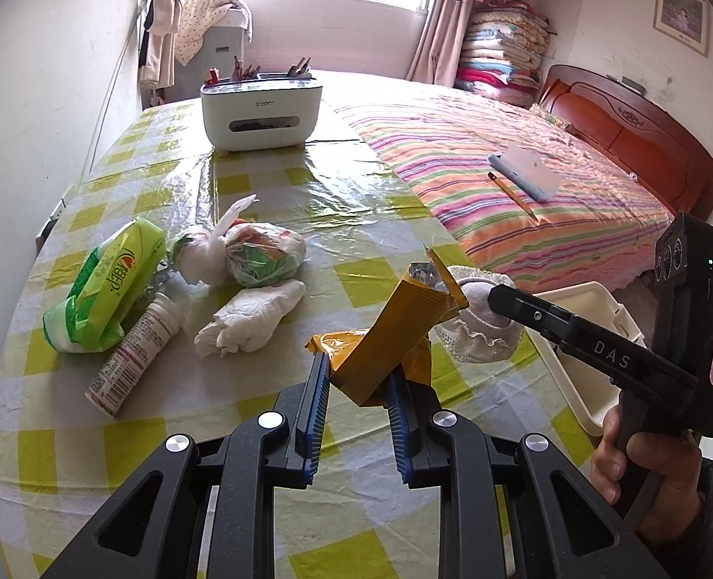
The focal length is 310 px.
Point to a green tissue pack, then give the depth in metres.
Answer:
(110,290), 0.170 metres

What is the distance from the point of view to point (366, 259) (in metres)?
0.313

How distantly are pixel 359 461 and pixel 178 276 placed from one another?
0.752ft

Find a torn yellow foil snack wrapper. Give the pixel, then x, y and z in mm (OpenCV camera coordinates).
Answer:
(393, 340), at (12, 17, 98)

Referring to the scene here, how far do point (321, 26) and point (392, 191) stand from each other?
8.324 ft

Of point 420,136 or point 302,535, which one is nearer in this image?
point 302,535

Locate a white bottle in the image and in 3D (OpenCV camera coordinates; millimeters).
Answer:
(135,355), at (-157, 47, 173)

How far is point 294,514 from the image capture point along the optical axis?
5.79 inches

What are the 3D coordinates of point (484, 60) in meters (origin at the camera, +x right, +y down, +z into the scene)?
(1.119, -2.000, 1.944)

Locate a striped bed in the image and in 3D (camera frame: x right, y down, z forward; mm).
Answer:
(502,176), at (286, -220, 522)

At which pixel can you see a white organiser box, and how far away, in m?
(261, 114), 0.399 m

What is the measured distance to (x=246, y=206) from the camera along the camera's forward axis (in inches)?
9.57

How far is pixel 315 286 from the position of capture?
0.278 m

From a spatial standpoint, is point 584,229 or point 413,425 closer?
point 413,425

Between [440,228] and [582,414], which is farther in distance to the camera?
[440,228]

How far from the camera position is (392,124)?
0.663 metres

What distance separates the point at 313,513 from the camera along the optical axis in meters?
0.150

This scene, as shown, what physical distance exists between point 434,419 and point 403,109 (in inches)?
35.76

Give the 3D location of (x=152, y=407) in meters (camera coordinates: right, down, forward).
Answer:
(-0.148, 0.085, 0.174)

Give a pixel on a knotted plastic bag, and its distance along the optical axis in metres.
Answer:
[254,256], 0.230 metres

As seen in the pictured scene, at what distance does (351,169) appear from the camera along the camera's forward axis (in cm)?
45.6

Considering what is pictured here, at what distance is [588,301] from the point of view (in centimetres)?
35.8

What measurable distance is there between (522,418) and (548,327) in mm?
111
